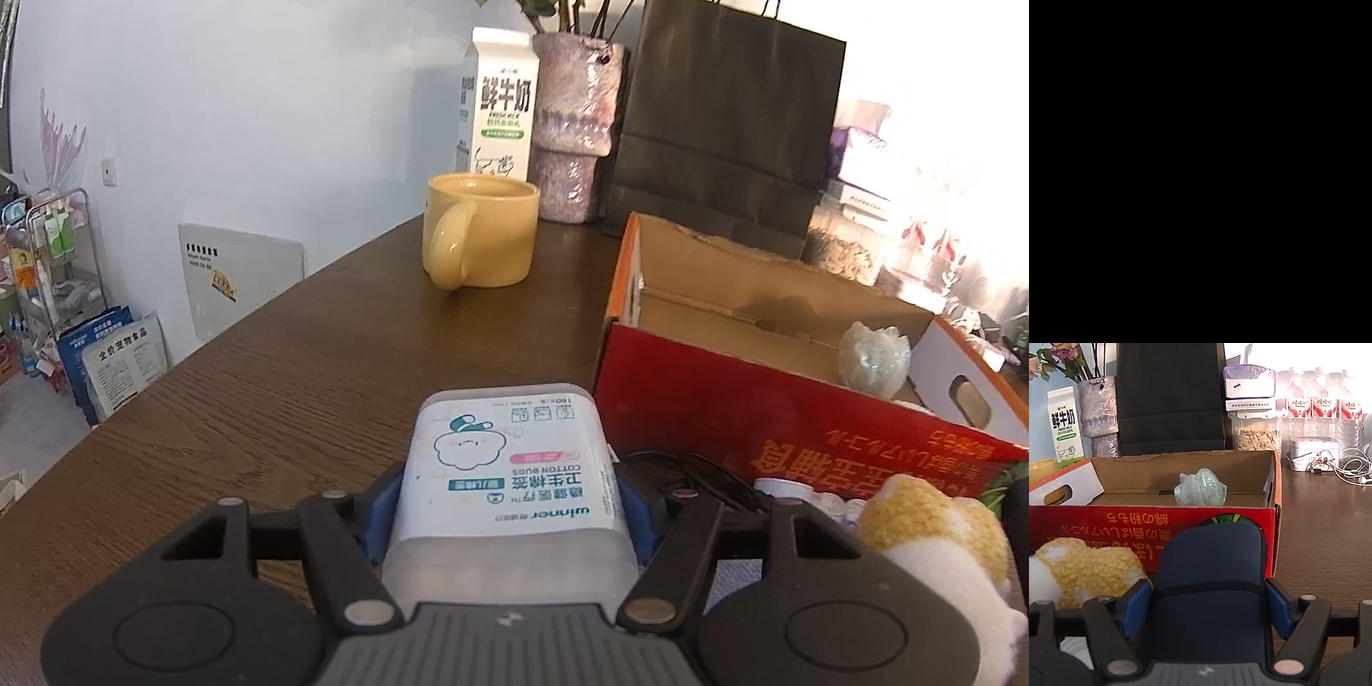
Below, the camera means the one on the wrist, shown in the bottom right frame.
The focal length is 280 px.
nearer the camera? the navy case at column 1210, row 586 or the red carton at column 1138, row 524 navy case
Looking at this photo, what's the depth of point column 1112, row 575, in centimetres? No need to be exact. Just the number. 18
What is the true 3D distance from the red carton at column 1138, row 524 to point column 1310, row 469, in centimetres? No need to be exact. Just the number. 43
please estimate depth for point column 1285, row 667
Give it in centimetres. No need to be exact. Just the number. 5
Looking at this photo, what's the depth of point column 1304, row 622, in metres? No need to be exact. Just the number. 0.08
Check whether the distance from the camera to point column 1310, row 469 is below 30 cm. no
